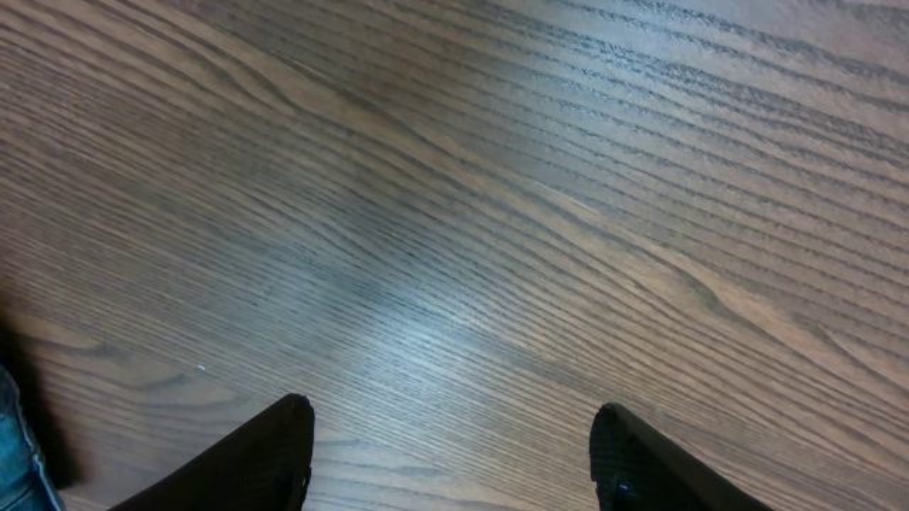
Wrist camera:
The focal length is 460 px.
the blue cloth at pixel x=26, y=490 z distance from camera = 0.228 m.
lateral and vertical fingertip move to the blue cloth = Left by 0.213 m; down by 0.132 m.
